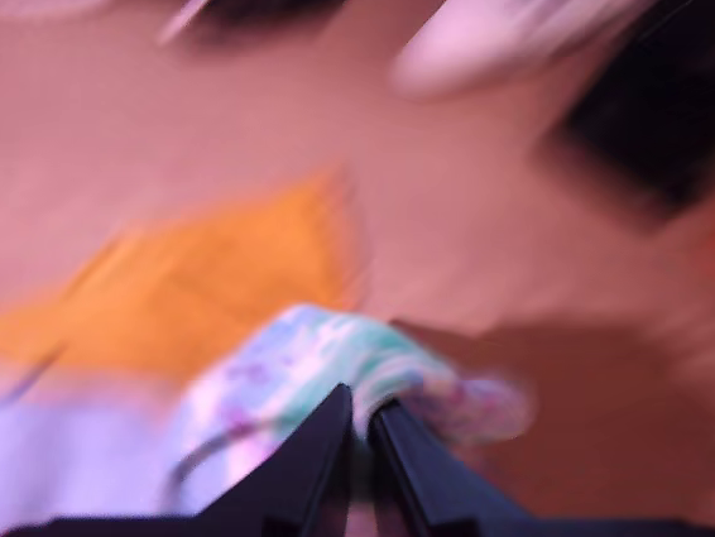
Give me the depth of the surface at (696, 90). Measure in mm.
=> I'd estimate 349 mm.
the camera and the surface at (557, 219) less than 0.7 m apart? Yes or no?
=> yes
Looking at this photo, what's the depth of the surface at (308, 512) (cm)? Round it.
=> Close to 8 cm.
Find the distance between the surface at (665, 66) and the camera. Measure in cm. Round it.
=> Roughly 35 cm from the viewpoint.
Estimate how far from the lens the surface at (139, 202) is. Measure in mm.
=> About 339 mm.
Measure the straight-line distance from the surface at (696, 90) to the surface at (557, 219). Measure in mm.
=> It's about 114 mm.
